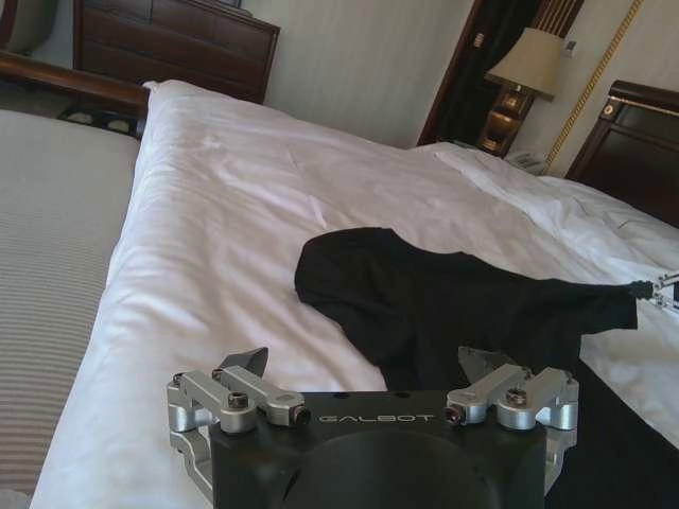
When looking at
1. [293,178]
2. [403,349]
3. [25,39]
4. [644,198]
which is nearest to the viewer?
[403,349]

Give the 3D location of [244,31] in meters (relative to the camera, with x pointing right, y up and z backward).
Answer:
(-0.613, 1.464, -2.644)

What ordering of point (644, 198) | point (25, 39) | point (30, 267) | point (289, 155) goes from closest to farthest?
point (30, 267), point (289, 155), point (644, 198), point (25, 39)

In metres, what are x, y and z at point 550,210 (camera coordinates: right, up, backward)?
(0.668, 0.161, -1.328)

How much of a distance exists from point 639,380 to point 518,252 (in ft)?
1.324

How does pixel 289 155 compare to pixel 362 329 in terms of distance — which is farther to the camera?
pixel 289 155

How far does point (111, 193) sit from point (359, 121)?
2952 mm

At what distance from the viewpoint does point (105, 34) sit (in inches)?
96.15

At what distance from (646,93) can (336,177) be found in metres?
1.838

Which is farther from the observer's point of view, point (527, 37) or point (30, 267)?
point (527, 37)

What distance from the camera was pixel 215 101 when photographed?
4.372 ft

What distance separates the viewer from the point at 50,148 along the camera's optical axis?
108.9cm

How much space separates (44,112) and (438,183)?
8.036ft

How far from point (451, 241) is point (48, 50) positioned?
3.132 meters

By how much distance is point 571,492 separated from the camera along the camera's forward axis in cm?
38.5

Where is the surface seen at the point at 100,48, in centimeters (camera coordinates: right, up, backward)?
(-143.5, 127.0, -247.1)

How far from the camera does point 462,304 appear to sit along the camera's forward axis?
24.36 inches

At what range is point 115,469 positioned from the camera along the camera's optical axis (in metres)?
0.301

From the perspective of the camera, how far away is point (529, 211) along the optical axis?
4.456ft

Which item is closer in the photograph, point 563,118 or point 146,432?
point 146,432

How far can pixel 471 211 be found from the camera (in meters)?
1.158

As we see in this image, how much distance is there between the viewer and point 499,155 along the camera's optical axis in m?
2.660

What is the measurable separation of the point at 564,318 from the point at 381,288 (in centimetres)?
26.9
